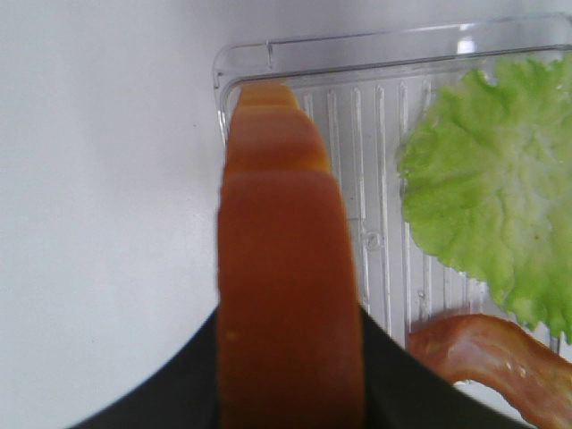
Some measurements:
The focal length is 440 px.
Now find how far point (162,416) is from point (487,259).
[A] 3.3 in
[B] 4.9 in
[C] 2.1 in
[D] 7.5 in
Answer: D
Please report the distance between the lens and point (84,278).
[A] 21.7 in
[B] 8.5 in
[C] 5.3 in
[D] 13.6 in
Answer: B
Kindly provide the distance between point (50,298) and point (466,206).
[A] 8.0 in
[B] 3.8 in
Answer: A
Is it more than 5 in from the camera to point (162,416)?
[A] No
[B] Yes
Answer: A
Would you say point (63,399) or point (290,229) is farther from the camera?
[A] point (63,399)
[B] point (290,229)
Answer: A
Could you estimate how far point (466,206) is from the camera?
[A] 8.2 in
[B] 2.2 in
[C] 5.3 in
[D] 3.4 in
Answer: A
